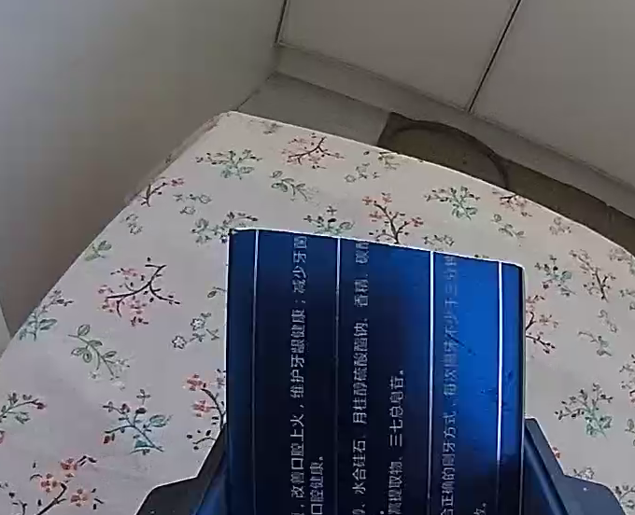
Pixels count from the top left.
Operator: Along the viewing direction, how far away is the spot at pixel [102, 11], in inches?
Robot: 20.1 inches
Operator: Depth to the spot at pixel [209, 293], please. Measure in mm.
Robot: 394 millimetres
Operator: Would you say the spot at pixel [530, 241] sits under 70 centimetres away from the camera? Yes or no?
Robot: yes
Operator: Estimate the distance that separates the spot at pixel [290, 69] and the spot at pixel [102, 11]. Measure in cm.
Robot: 66.3 centimetres
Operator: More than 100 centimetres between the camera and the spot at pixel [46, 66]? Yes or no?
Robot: no
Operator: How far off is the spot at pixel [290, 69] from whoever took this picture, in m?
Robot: 1.138 metres
